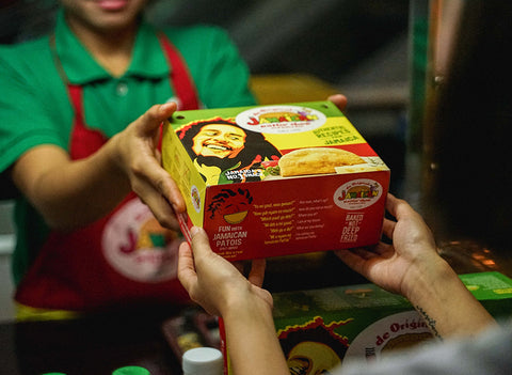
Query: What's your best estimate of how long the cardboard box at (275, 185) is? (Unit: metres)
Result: 0.290m
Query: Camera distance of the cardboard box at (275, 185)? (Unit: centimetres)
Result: 120.4cm
